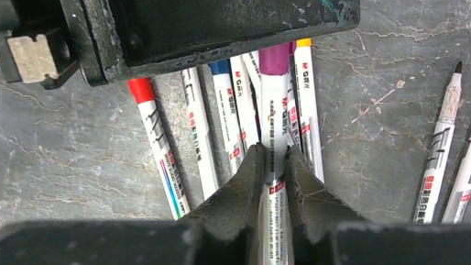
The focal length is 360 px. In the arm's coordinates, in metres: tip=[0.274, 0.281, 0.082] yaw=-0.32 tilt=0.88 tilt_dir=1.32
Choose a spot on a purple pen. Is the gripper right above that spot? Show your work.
Purple pen: pixel (275, 58)
Going straight down, the gripper lands at: (275, 157)
Gap right in the image ≈ 0.002 m
Gap up in the image ≈ 0.039 m
Image right, in the arm's axes = (cos(yaw), sin(yaw)) = (cos(-0.32), sin(-0.32)) = (0.949, -0.315)
Image up, in the arm's axes = (-sin(yaw), cos(yaw)) = (0.315, 0.949)
Move = gap right · image right + gap up · image up = 0.002 · (0.949, -0.315) + 0.039 · (0.315, 0.949) = (0.014, 0.036) m
New position = tip + move = (0.274, 0.281) + (0.014, 0.036) = (0.288, 0.317) m
Distance to move = √(0.014² + 0.036²) = 0.039 m
Lined up (within 0.02 m)? 0.039 ≥ 0.02, so no
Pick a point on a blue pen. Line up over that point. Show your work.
Blue pen: pixel (220, 69)
Going straight down, the gripper lands at: (275, 157)
Gap right in the image ≈ -0.038 m
Gap up in the image ≈ 0.043 m
Image right, in the arm's axes = (cos(yaw), sin(yaw)) = (cos(-0.32), sin(-0.32)) = (0.949, -0.315)
Image up, in the arm's axes = (-sin(yaw), cos(yaw)) = (0.315, 0.949)
Move = gap right · image right + gap up · image up = -0.038 · (0.949, -0.315) + 0.043 · (0.315, 0.949) = (-0.023, 0.053) m
New position = tip + move = (0.274, 0.281) + (-0.023, 0.053) = (0.251, 0.334) m
Distance to move = √((-0.023)² + 0.053²) = 0.058 m
Already lined up (within 0.02 m)? 0.058 ≥ 0.02, so no
